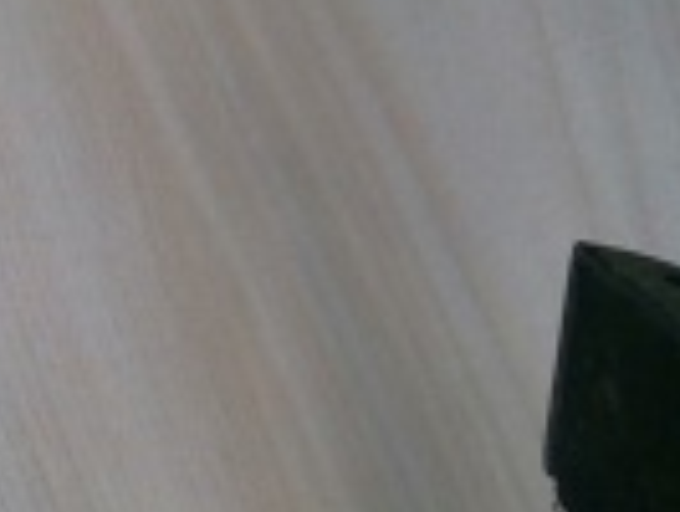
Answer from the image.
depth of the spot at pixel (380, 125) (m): 0.19
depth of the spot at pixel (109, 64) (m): 0.18
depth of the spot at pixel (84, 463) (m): 0.19
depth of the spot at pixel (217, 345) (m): 0.19
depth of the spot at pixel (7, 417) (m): 0.18
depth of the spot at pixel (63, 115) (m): 0.18
